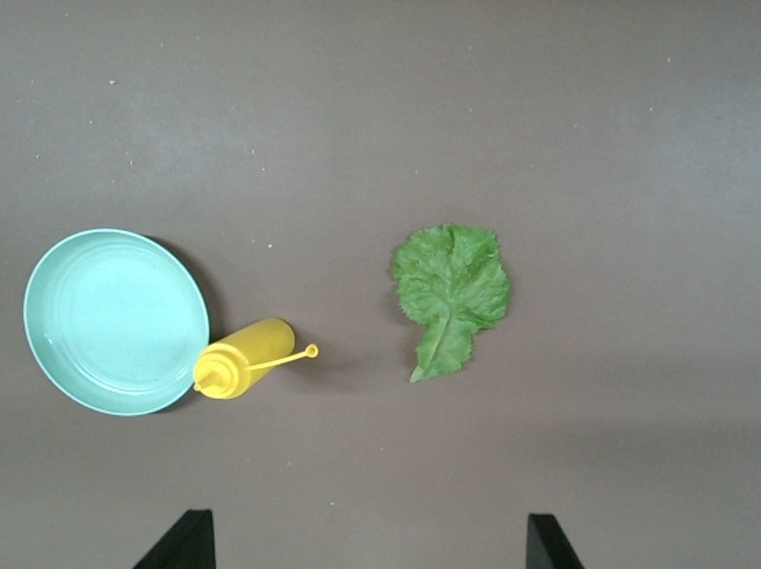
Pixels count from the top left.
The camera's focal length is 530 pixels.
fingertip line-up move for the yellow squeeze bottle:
left by 5.0 in, then up by 0.2 in
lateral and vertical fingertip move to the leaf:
right by 2.3 in, then up by 2.4 in
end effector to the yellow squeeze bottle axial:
10.7 in
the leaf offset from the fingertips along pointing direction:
15.1 in
